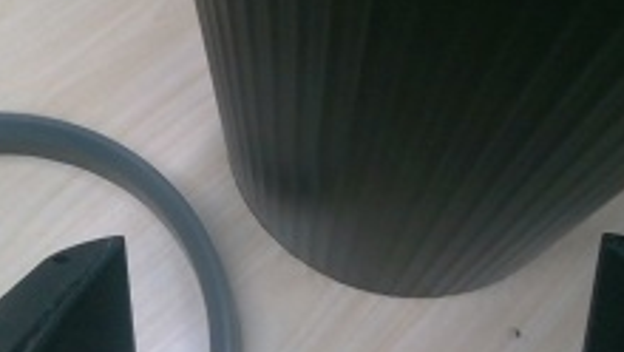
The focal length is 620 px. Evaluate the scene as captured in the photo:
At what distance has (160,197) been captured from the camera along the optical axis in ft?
1.002

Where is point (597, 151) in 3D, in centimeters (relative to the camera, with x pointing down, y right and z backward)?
(-0.7, 8.1, -17.7)

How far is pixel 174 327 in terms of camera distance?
284mm

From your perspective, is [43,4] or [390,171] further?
[43,4]

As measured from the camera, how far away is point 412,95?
0.162 meters

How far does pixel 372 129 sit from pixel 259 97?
1.73 inches

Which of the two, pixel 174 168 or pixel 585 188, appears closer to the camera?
pixel 585 188

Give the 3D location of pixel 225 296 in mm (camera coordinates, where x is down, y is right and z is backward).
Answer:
(56, -40, -282)

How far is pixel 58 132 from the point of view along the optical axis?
1.045ft

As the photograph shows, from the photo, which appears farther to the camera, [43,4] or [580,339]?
[43,4]

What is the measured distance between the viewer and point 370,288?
0.970 feet

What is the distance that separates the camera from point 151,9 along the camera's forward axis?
1.248ft

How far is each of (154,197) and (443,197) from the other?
0.527ft

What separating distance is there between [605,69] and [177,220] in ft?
0.692

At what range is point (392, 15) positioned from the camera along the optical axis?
0.465 ft

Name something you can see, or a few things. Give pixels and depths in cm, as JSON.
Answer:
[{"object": "bin", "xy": [432, 100], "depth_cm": 16.1}]

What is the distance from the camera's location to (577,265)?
31.7cm

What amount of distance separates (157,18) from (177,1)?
0.018 meters
